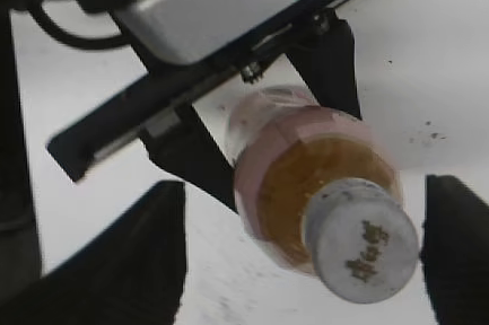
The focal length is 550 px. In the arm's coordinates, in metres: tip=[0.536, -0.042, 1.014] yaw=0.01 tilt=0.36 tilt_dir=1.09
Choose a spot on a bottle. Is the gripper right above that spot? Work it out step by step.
Bottle: pixel (317, 193)
Going straight down, the gripper lands at: (268, 155)
Offset right in the image ~ 0.011 m
Offset up in the image ~ -0.005 m
Image right, in the arm's axes = (cos(yaw), sin(yaw)) = (cos(0.01), sin(0.01)) = (1.000, 0.010)
Image up, in the arm's axes = (-sin(yaw), cos(yaw)) = (-0.010, 1.000)
Move = offset right * image right + offset up * image up = 0.011 * (1.000, 0.010) + (-0.005) * (-0.010, 1.000) = (0.011, -0.005) m
Target = tip + move = (0.536, -0.042) + (0.011, -0.005) = (0.547, -0.047) m
Distance to move = sqrt(0.011**2 + (-0.005)**2) = 0.012 m
Lined up (within 0.02 m)? 0.012 < 0.02, so yes
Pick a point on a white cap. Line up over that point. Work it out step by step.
White cap: pixel (360, 237)
Going straight down, the gripper lands at: (268, 155)
Offset right in the image ~ 0.019 m
Offset up in the image ~ -0.012 m
Image right, in the arm's axes = (cos(yaw), sin(yaw)) = (cos(0.01), sin(0.01)) = (1.000, 0.010)
Image up, in the arm's axes = (-sin(yaw), cos(yaw)) = (-0.010, 1.000)
Move = offset right * image right + offset up * image up = 0.019 * (1.000, 0.010) + (-0.012) * (-0.010, 1.000) = (0.019, -0.012) m
Target = tip + move = (0.536, -0.042) + (0.019, -0.012) = (0.555, -0.054) m
Distance to move = sqrt(0.019**2 + (-0.012)**2) = 0.022 m
Lined up already (within 0.02 m)? 0.022 >= 0.02, so no
